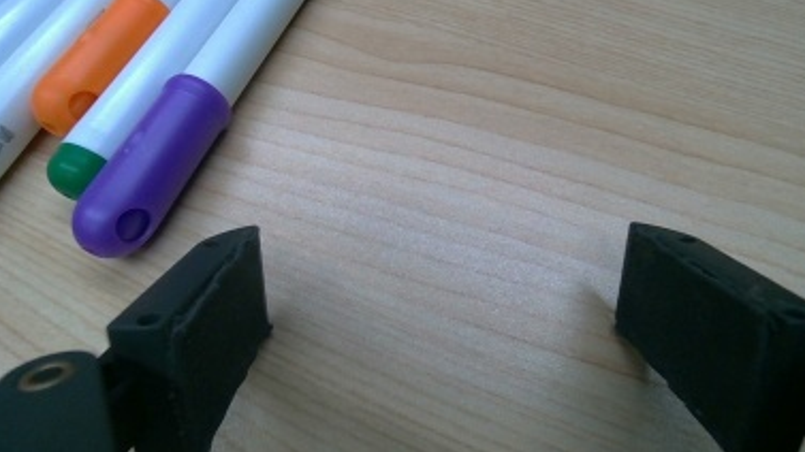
1. How far off is the purple cap at pixel (129,197) from whoever took this picture in centimetres?
9.8 cm
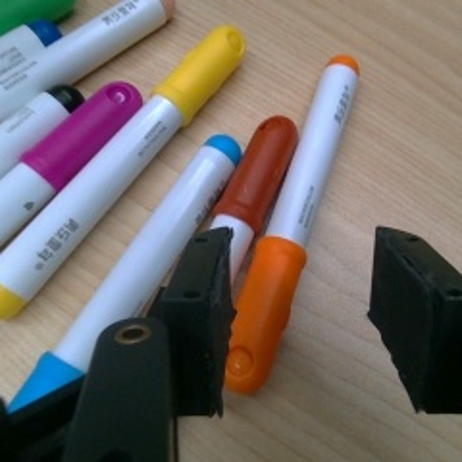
2. How far off is the orange-capped marker at pixel (280,255) from whoever took this picture in centimetres?
13.1 cm
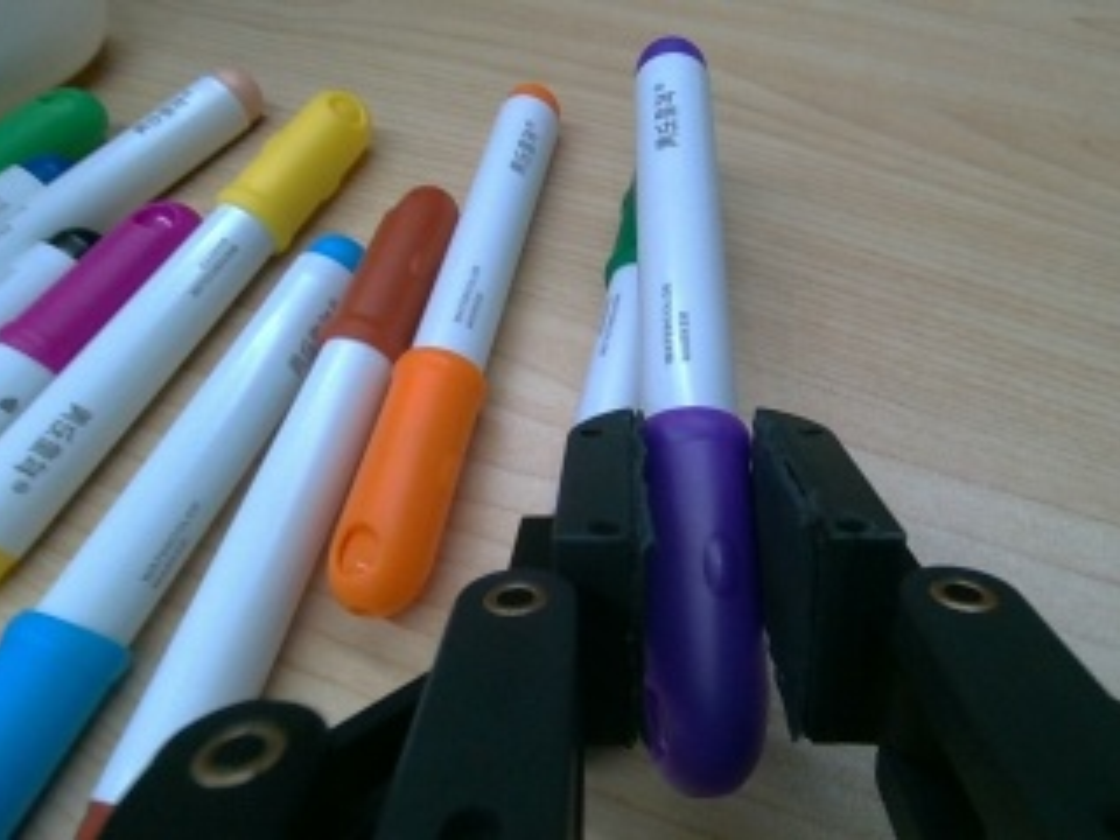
3. How far off is the purple cap at pixel (68,313) from whoever took this picture in centimetres?
15.1 cm
